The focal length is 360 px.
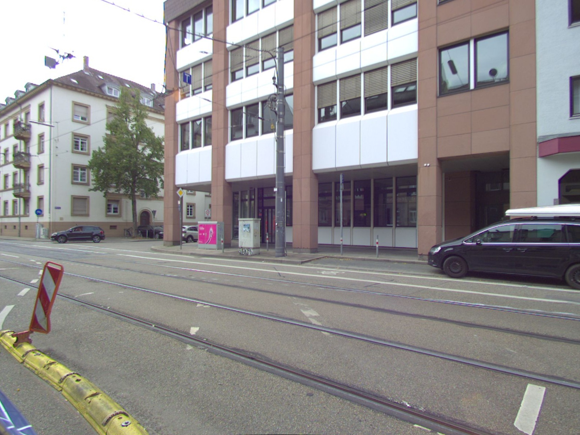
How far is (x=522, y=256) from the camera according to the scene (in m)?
9.57

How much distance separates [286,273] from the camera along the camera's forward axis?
11.3 m

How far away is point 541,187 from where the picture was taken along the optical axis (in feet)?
38.0

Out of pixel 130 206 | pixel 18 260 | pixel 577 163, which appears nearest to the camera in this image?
pixel 577 163

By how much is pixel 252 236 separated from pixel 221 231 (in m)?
4.01

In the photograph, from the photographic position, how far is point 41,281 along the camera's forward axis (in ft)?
30.5

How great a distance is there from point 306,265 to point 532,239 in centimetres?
740

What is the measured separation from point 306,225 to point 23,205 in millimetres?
38621

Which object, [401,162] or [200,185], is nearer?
[401,162]

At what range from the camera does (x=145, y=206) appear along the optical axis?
1693 inches

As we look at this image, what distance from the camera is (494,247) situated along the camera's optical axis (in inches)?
397

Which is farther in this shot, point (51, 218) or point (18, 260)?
point (51, 218)

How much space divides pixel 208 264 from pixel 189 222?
36.6 metres

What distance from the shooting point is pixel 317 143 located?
16786 mm

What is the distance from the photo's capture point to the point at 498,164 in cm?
1464

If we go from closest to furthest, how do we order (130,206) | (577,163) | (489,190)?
(577,163) → (489,190) → (130,206)

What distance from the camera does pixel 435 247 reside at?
11.4 metres

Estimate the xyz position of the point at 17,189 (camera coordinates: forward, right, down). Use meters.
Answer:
(38.54, -29.50, -2.99)

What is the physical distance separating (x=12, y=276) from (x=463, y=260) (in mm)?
13050

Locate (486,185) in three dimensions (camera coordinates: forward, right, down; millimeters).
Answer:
(19969, 10691, -1714)

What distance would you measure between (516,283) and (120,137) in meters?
33.5

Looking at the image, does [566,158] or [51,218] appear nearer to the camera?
[566,158]

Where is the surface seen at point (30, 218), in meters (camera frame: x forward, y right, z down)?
(38.44, -27.99, 0.11)
